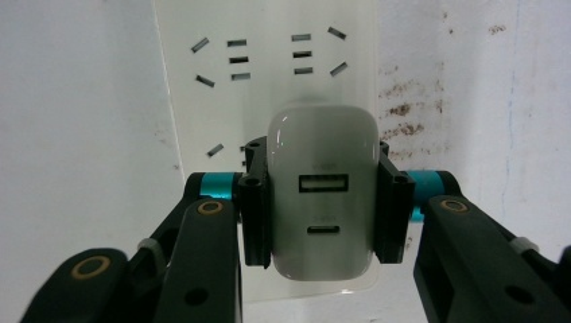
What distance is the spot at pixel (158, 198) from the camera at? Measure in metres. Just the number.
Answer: 0.157
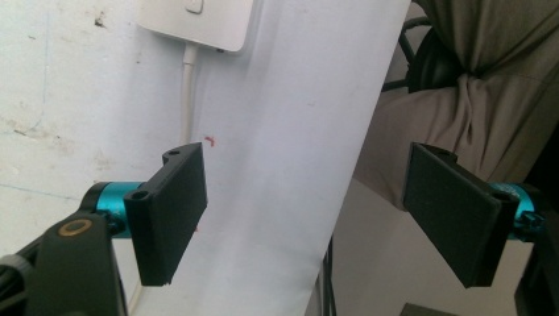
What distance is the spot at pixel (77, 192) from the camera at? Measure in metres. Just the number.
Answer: 0.281
